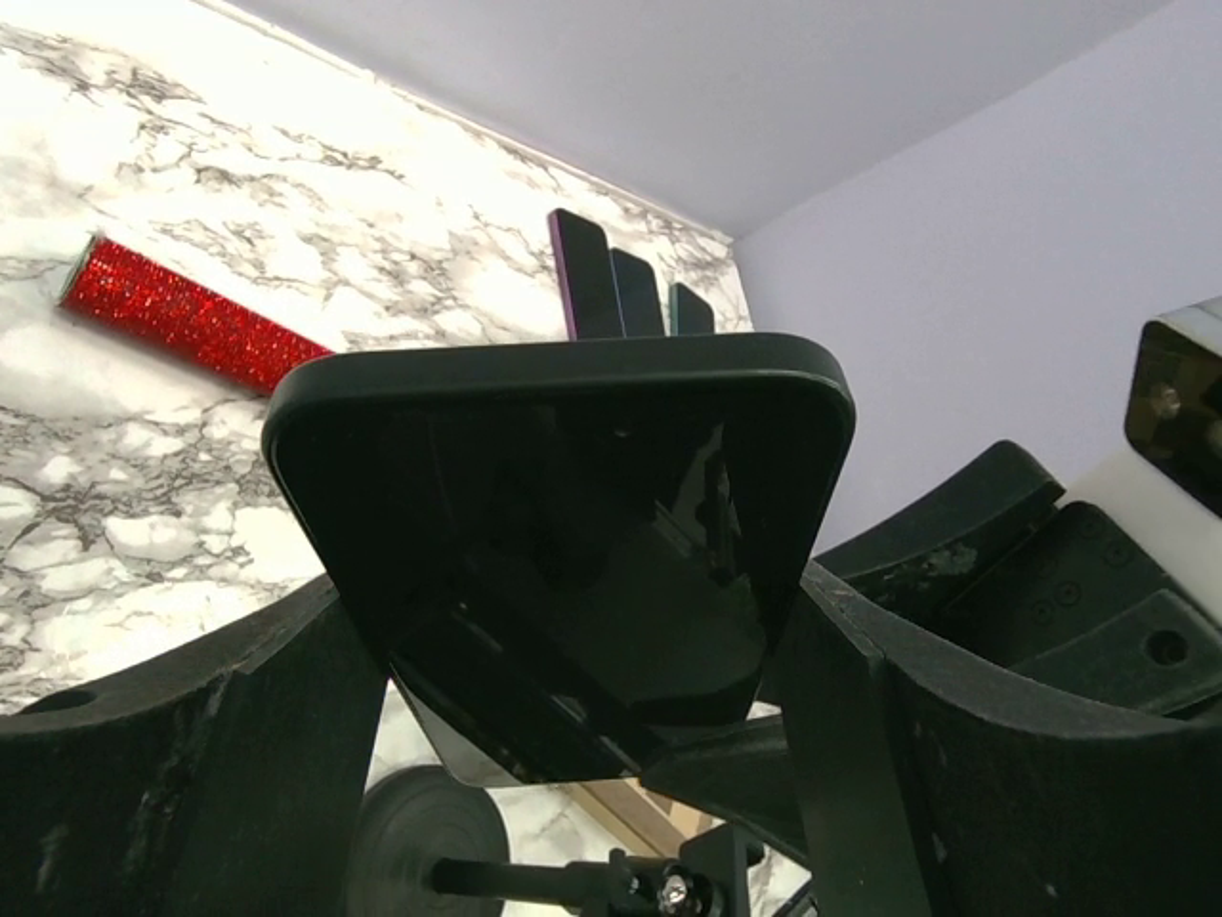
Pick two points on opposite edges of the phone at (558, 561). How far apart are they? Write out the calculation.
True span ≈ 7.2 cm
Edges: (332, 574), (810, 548)
Span in pixels = sqrt((810 - 332)^2 + (574 - 548)^2) = 479 px
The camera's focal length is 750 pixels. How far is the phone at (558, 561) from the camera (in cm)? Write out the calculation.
Distance = focal length * true span / span in pixels = 750 * 7.2 / 479 = 11.3 cm
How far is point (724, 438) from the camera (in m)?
0.094
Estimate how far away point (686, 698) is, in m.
0.148
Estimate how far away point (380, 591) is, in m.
0.115
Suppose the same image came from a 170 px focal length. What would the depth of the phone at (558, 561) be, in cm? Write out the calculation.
Distance = focal length * true span / span in pixels = 170 * 7.2 / 479 = 2.6 cm
